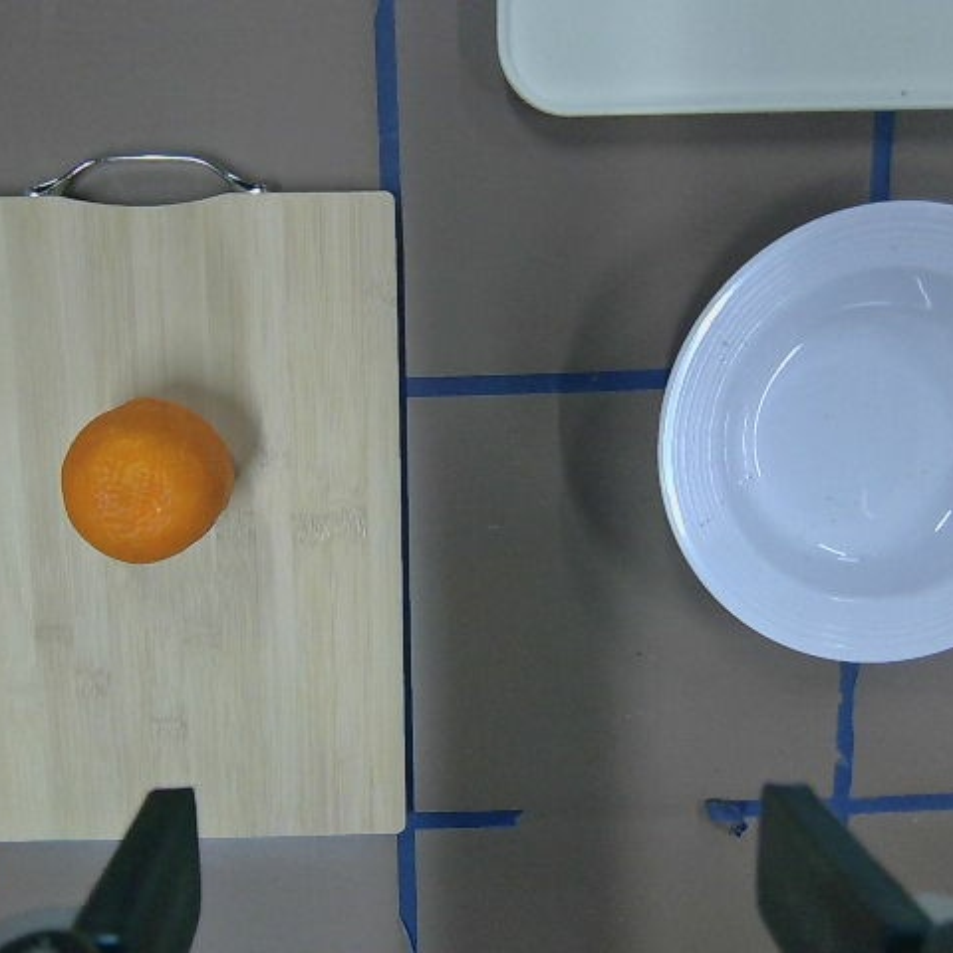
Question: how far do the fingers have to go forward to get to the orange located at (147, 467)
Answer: 24.0 centimeters

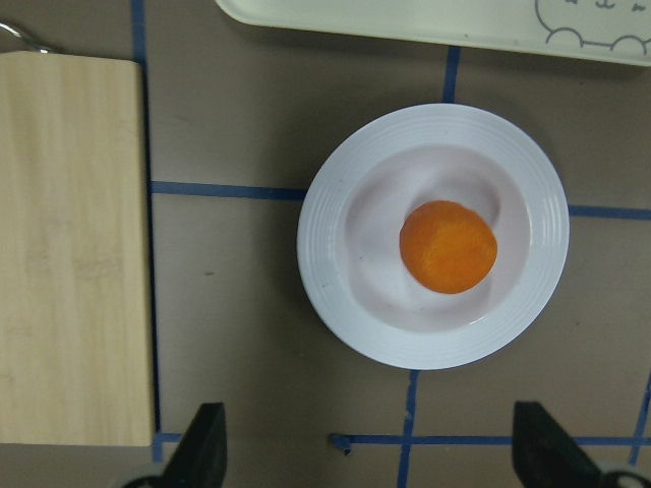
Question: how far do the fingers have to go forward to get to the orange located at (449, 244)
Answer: 18.6 centimeters

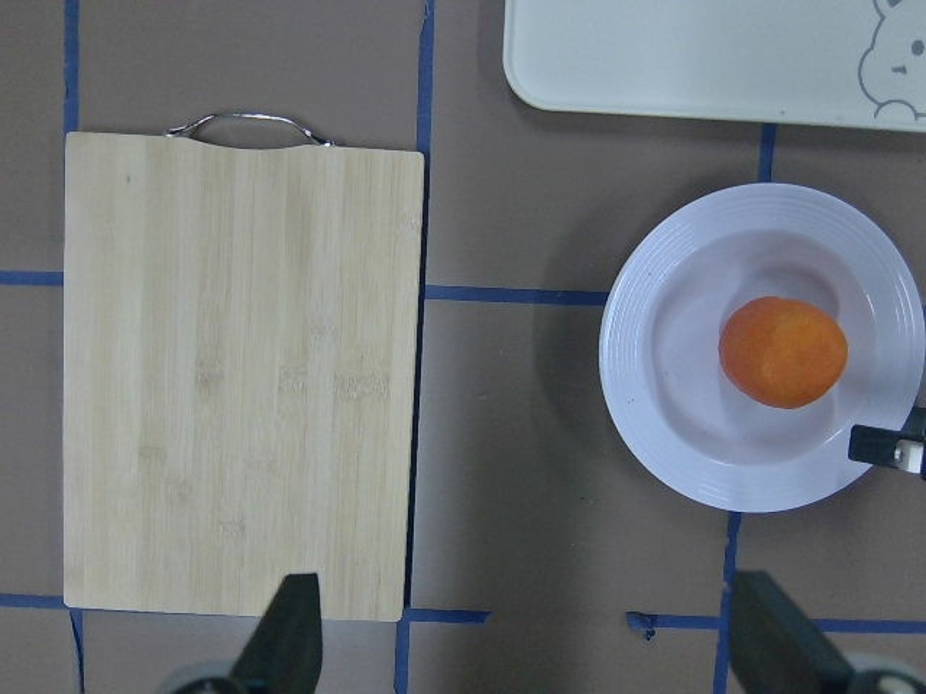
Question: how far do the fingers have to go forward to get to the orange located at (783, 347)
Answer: 25.6 centimeters

